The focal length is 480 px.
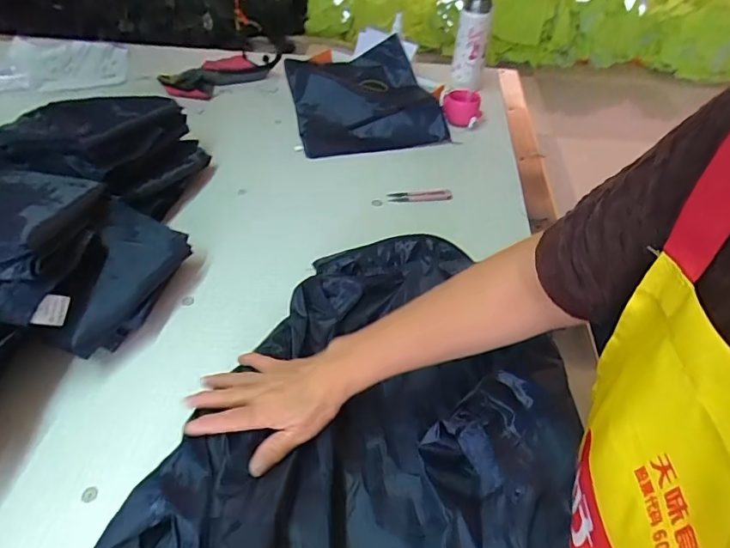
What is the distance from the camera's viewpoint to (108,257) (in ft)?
1.860

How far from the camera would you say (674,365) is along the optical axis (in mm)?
237

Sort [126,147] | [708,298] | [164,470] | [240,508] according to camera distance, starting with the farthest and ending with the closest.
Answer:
[126,147]
[164,470]
[240,508]
[708,298]

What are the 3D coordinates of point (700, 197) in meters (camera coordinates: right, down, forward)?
(0.167, -0.038, 0.238)

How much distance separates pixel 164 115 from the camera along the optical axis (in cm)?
77.3

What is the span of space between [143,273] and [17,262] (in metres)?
0.129

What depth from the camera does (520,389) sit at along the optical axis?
48.8cm

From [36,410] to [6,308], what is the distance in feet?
0.383

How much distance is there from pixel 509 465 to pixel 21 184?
64.2cm

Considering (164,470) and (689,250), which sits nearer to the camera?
(689,250)

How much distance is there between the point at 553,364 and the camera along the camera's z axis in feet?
1.723

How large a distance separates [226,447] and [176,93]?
2.792 feet

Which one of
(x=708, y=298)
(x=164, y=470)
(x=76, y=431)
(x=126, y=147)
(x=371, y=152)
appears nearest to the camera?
(x=708, y=298)

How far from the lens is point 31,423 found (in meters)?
0.497

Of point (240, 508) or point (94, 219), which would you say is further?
point (94, 219)

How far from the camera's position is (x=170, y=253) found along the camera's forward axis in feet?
1.935

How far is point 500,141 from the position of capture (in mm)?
994

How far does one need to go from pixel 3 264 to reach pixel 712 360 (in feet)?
1.865

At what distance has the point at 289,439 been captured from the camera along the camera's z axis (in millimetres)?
431

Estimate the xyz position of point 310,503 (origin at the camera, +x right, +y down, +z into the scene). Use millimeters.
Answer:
(-46, 192, 401)

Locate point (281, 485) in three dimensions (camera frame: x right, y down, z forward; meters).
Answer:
(-0.069, 0.174, 0.394)

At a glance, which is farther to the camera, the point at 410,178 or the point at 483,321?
the point at 410,178

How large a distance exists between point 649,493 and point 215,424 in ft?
1.135
